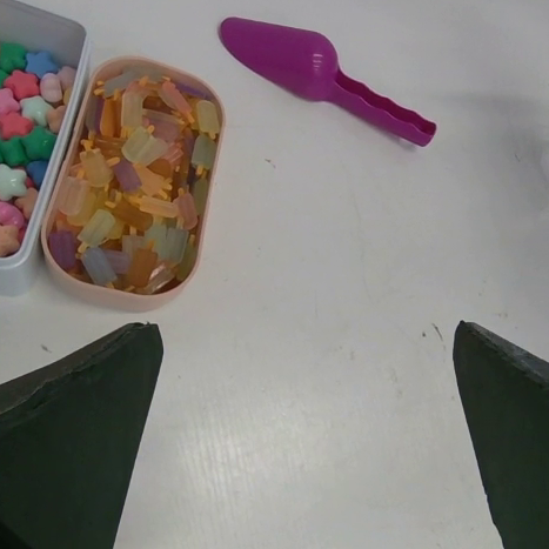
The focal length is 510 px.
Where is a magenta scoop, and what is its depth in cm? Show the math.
Pixel: (289, 54)
Opposite edges: (223, 21), (435, 128)
Size in the image = sqrt((435 - 223)**2 + (128 - 21)**2) = 237 px
True size ~ 23.2 cm
Distance from the camera = focal length * true size / size in the image = 510 * 23.2 / 237 = 49.9 cm
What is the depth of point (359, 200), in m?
0.483
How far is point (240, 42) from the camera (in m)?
0.468
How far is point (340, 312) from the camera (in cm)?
43.3
